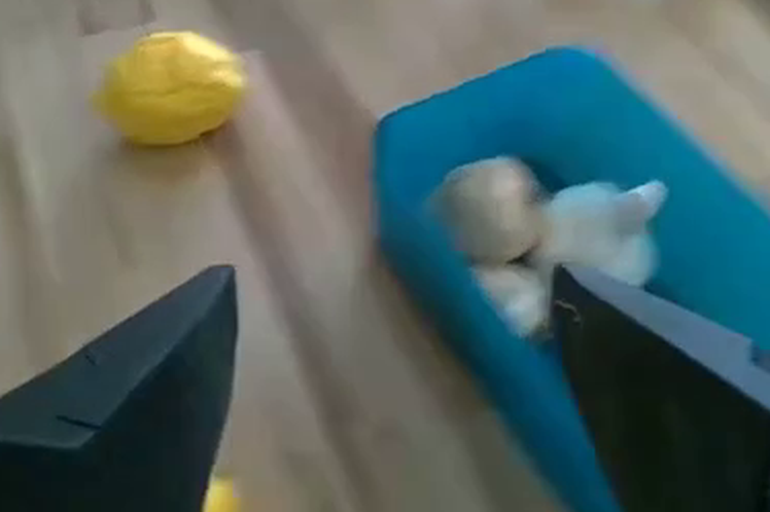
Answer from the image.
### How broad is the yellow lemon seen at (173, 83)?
Roughly 6.7 cm.

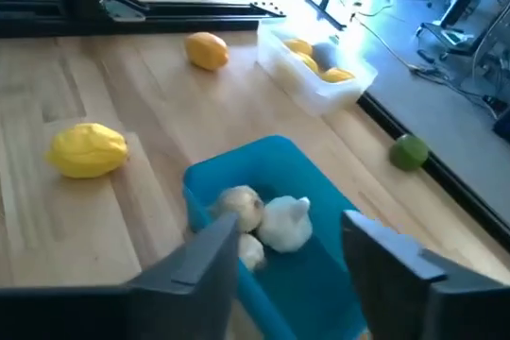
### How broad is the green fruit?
Roughly 4.6 cm.

